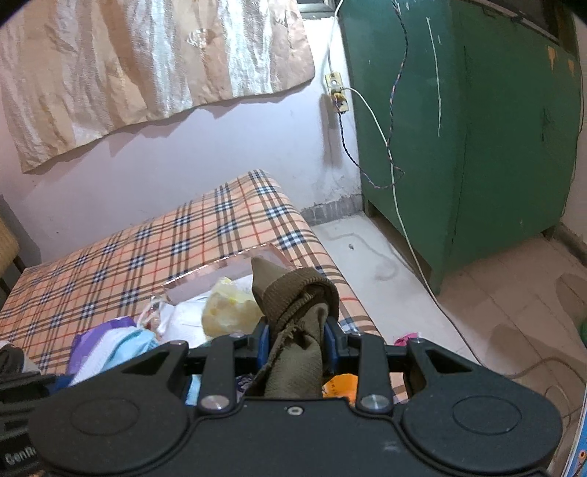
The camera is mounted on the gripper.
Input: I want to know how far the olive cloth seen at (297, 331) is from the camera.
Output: around 4.9 inches
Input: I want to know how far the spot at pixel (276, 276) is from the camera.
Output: around 6.0 inches
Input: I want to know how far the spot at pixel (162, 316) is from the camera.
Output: around 13.0 inches
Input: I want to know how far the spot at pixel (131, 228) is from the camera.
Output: around 23.2 inches
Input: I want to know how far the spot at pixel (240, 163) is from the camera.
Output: around 40.4 inches
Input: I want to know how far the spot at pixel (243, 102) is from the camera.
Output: around 35.0 inches
